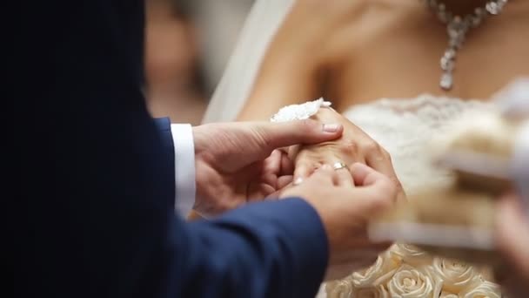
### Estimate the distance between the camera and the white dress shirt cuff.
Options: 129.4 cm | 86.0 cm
86.0 cm

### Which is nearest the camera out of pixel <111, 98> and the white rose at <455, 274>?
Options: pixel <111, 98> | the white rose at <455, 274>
pixel <111, 98>

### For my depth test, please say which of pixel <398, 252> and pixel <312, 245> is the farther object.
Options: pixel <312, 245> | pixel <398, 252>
pixel <398, 252>

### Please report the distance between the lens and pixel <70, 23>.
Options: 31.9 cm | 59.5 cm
59.5 cm

